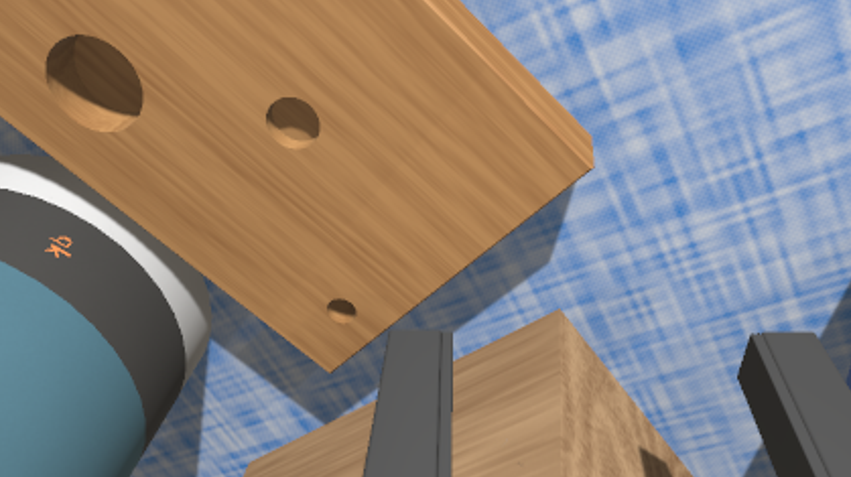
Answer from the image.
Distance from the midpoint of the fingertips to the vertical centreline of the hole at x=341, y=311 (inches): 2.0
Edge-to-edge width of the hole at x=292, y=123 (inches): 0.4
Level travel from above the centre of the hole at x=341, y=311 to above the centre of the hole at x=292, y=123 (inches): 1.6
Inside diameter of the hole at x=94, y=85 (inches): 0.7
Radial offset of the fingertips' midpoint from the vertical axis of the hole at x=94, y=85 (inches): 3.8
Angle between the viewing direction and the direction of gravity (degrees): 33
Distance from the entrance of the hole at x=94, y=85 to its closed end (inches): 0.4
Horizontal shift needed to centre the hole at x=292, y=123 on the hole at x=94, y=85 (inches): 1.4
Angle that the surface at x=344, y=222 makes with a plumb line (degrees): 90
